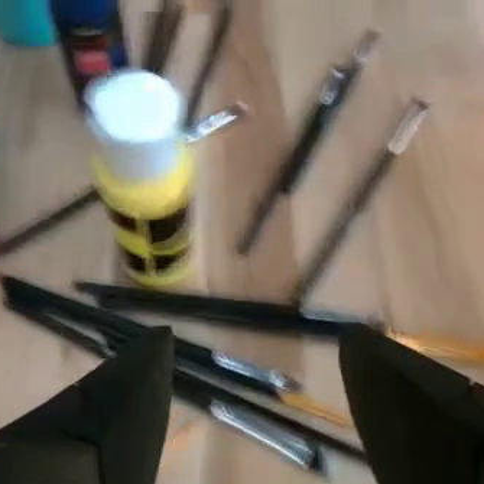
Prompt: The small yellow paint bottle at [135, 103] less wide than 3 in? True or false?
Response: True

